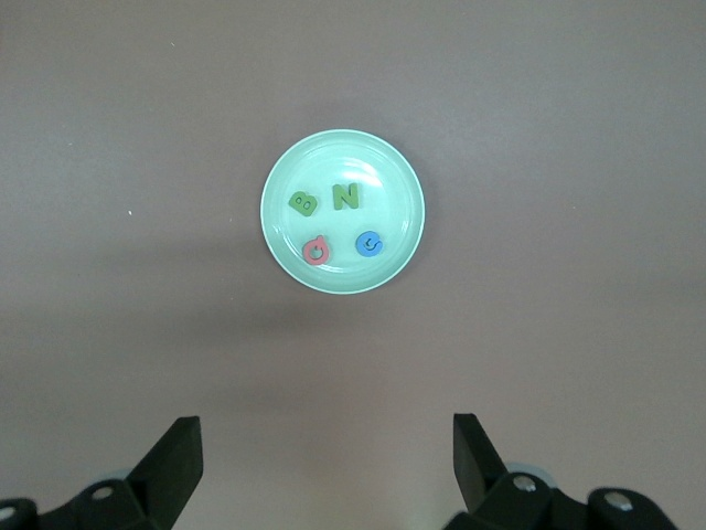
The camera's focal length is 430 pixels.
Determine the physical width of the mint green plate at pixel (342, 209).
19.8 cm
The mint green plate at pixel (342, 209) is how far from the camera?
53.5 cm
